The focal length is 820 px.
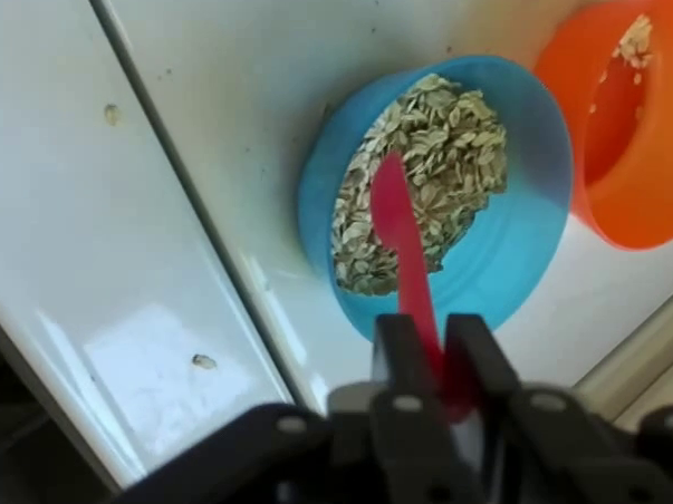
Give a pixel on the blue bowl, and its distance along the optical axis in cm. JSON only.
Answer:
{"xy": [519, 224], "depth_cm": 36.1}

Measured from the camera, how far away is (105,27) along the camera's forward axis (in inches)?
10.56

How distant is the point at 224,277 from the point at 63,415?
3.29 inches

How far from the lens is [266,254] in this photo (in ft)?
1.088

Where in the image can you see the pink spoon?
(401,224)

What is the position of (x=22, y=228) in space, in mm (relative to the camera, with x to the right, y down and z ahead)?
(-106, -8, 269)

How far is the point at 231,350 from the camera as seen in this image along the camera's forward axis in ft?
1.101

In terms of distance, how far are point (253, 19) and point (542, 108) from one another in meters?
0.117

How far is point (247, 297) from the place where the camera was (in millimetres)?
334

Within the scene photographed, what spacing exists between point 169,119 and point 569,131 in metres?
0.157

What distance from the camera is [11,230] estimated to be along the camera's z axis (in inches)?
10.51

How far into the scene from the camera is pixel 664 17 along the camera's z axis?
0.396 m

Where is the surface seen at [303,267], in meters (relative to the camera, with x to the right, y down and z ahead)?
(-0.015, 0.006, 0.344)

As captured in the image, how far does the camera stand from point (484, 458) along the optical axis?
0.139 m

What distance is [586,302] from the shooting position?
470 millimetres

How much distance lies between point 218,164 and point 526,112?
12.4 cm

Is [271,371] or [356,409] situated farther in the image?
[271,371]

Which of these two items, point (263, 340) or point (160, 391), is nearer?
point (160, 391)
